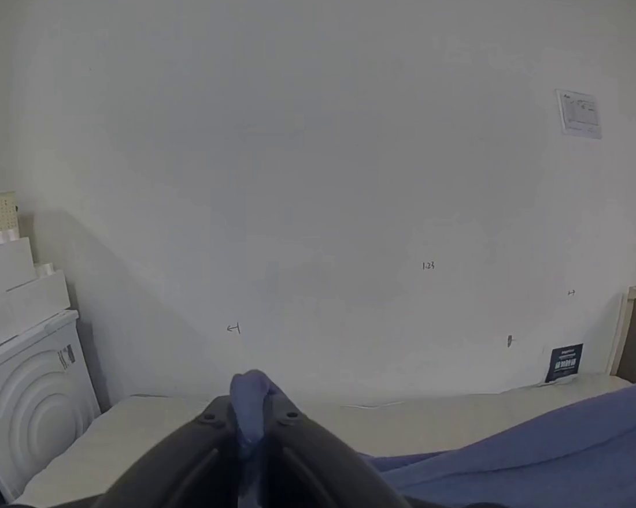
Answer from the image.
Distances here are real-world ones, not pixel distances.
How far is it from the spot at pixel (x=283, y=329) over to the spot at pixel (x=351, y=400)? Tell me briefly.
Somewhere around 0.361 m.

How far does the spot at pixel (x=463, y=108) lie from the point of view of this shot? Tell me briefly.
0.923 m, roughly.

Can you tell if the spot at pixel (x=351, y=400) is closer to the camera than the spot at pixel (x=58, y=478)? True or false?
False.

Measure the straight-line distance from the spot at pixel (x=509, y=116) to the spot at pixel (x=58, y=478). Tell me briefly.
Roughly 1.716 m in a straight line.

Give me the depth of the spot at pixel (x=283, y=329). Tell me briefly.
1.065 m or so.

